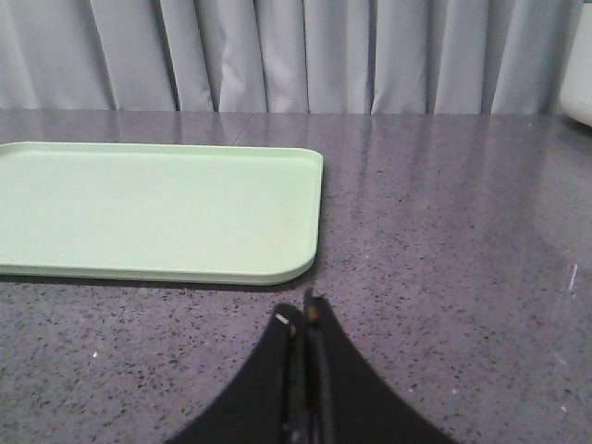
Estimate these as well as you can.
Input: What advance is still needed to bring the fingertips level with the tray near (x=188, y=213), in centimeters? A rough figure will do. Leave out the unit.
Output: 26
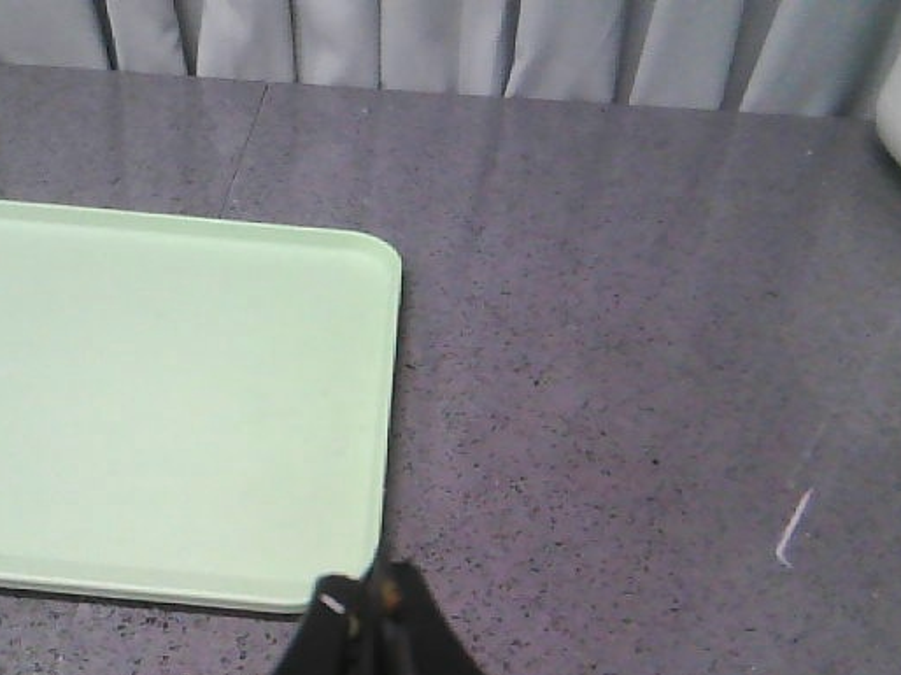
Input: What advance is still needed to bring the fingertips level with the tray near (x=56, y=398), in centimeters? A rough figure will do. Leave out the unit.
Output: 28
